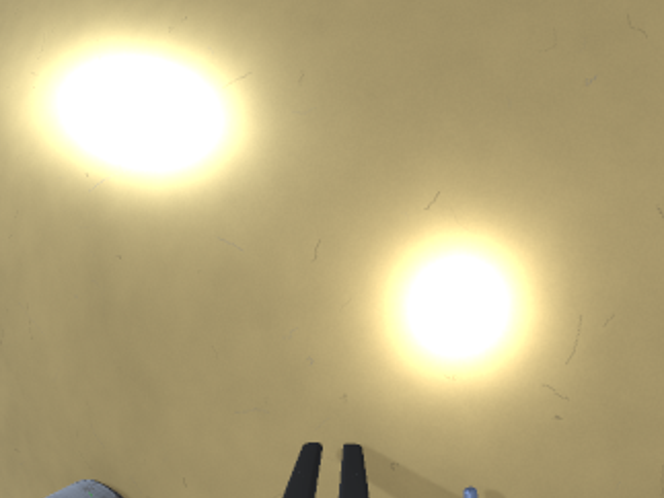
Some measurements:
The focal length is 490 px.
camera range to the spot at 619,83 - 109mm
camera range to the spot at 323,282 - 145mm
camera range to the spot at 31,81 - 213mm
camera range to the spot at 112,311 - 186mm
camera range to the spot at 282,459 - 153mm
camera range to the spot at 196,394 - 168mm
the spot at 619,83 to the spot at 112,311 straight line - 192mm
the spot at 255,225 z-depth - 155mm
